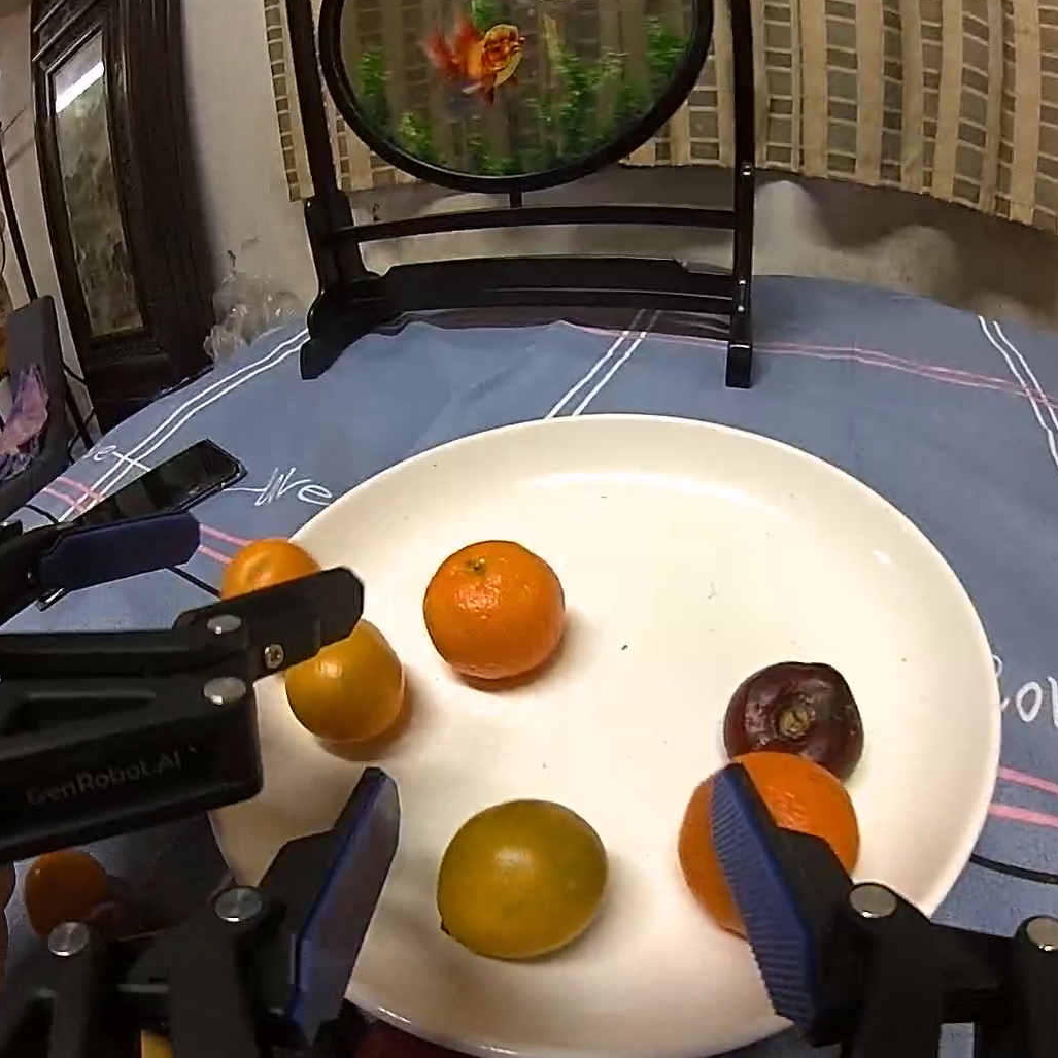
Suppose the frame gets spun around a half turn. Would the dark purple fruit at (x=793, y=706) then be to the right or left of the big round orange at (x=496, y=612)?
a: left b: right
a
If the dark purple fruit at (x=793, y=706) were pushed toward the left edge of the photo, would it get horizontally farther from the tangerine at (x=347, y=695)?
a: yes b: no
b
